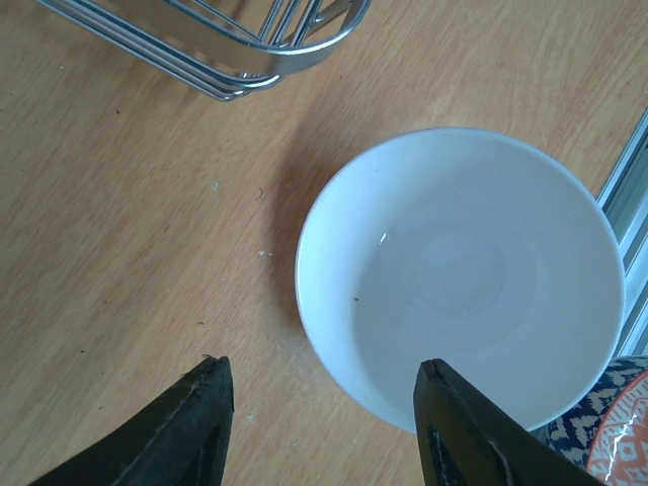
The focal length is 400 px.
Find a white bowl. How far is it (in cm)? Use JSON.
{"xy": [456, 247], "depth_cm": 20.0}
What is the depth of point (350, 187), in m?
0.171
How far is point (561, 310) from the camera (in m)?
0.145
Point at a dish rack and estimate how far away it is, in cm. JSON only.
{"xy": [230, 48], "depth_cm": 7.8}
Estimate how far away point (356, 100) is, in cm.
20.1
